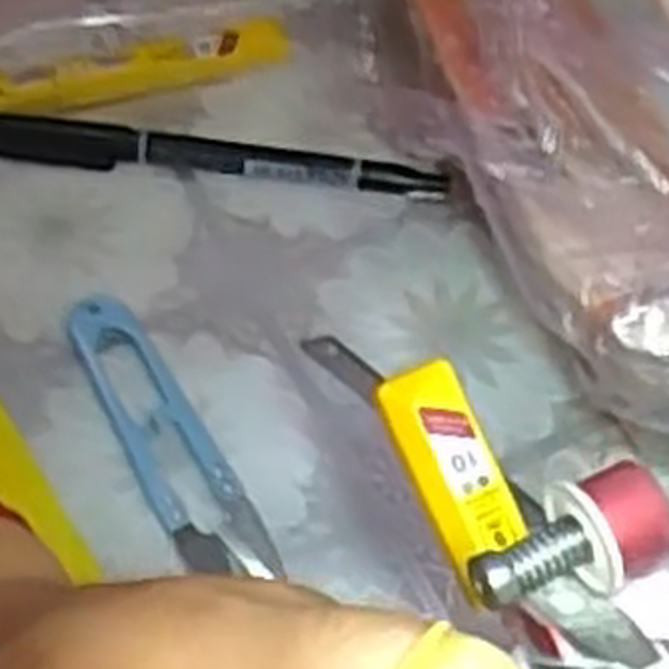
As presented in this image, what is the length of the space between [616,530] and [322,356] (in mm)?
183

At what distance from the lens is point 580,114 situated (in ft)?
1.14

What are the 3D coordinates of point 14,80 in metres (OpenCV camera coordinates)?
(-0.099, -0.079, 0.444)

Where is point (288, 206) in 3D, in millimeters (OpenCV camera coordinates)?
(-14, -38, 431)

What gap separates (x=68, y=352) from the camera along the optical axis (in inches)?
15.90

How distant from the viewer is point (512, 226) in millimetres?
342

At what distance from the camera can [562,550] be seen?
233 mm

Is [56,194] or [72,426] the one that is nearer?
[72,426]

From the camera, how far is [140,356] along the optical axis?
401mm

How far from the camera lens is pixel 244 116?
45.5 cm

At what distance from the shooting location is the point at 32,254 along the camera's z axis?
420 mm

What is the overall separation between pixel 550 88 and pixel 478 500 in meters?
0.13

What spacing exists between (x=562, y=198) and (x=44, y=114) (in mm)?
180

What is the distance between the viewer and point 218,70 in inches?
17.90

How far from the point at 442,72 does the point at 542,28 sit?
3.4cm

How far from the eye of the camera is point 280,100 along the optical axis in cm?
45.7

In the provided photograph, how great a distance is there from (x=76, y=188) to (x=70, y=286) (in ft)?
0.11

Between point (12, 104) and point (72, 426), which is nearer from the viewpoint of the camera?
point (72, 426)

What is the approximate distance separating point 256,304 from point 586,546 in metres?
0.20

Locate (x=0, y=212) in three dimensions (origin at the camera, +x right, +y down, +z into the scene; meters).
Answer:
(-0.100, -0.037, 0.429)
